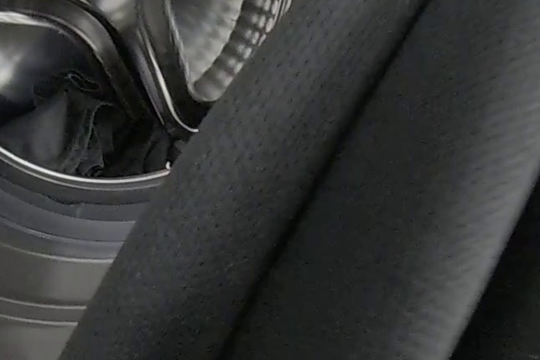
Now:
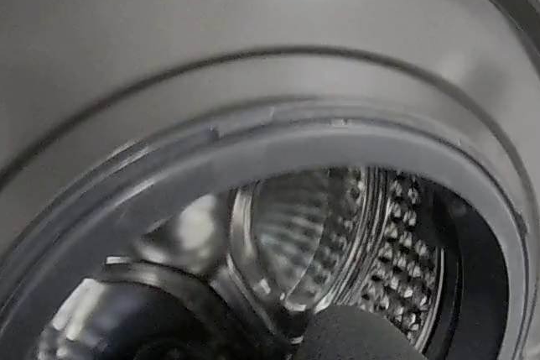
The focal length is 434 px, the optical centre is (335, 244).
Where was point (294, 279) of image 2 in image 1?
[199, 69]
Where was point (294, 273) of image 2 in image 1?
[203, 55]
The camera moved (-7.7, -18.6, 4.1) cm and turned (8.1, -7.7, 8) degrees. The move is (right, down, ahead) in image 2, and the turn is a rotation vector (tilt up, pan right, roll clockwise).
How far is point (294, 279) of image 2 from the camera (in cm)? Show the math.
In image 1: (199, 69)
Lens distortion: too large to triangulate
Depth by eye ≈ 55.1 cm
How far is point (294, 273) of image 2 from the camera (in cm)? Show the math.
In image 1: (203, 55)
Lens distortion: too large to triangulate
Depth by eye ≈ 54.6 cm
